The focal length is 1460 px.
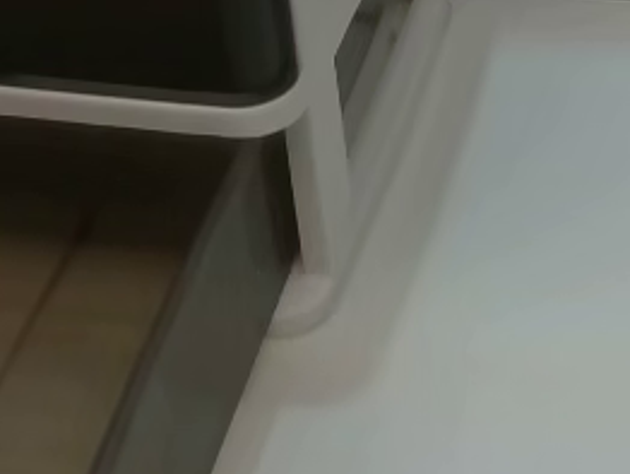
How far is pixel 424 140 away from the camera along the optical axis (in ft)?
1.984

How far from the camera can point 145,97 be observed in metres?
0.468

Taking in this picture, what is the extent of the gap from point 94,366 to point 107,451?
13.2 cm

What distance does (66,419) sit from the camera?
50.1cm

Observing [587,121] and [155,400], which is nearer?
[155,400]

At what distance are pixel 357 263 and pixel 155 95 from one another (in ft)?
0.391

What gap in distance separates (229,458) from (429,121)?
7.50 inches

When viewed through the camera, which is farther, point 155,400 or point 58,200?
point 58,200

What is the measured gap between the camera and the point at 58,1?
1.505ft

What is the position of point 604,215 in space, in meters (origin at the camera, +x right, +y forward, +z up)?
(0.112, 0.561, 0.009)

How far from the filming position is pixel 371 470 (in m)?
0.479

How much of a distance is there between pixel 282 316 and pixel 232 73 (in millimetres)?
100

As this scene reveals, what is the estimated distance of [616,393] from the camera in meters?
0.493

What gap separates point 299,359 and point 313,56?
10.9 centimetres

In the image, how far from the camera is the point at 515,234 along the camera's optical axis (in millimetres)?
557

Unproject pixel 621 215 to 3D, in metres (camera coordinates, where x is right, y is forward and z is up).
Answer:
(0.118, 0.560, 0.009)

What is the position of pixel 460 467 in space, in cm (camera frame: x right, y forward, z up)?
(4.7, 47.6, -7.6)

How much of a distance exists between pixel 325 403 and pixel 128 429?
0.397 feet

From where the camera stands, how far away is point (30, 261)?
0.551m

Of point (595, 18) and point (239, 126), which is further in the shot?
point (595, 18)

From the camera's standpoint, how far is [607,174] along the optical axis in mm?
579
